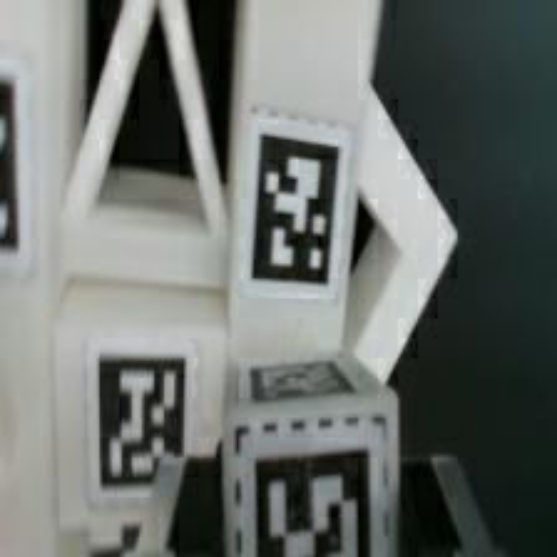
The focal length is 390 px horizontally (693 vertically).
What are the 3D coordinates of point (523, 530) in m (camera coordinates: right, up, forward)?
(0.169, -0.101, 0.275)

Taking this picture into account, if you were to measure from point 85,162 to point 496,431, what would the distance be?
0.818 ft

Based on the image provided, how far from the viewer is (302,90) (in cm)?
12.5

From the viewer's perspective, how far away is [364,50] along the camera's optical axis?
127mm

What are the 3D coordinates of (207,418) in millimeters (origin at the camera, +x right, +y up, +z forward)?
(-25, -28, 133)

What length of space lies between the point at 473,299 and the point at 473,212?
30mm

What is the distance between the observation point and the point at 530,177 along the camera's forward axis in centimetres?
22.4

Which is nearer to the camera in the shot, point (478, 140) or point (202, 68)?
point (202, 68)

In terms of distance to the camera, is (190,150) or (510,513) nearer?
(190,150)

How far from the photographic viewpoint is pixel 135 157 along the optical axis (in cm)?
18.3

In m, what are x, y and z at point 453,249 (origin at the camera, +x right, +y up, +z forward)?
(0.097, 0.008, 0.223)

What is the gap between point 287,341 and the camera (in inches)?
5.28

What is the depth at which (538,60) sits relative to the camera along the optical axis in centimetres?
21.2

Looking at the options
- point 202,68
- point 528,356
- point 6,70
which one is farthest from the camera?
point 528,356

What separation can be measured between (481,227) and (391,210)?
2.78 inches

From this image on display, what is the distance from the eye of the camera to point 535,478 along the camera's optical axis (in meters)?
0.269

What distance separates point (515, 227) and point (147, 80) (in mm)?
205

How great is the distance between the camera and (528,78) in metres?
0.213

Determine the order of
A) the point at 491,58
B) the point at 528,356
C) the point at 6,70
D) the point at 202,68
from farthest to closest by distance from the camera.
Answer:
the point at 528,356 > the point at 491,58 > the point at 202,68 > the point at 6,70

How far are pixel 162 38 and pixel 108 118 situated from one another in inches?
2.40

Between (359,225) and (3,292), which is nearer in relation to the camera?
(3,292)

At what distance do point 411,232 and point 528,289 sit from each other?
0.099m

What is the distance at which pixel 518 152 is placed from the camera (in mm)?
220
